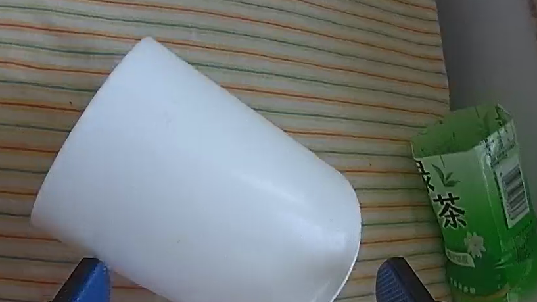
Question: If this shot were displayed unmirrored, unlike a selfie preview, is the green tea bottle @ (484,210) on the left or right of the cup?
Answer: right

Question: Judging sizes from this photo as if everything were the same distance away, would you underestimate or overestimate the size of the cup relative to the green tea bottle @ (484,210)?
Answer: overestimate

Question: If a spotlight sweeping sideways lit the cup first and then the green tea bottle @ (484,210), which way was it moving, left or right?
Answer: right

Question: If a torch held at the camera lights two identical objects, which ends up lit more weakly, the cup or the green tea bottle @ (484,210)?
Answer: the green tea bottle

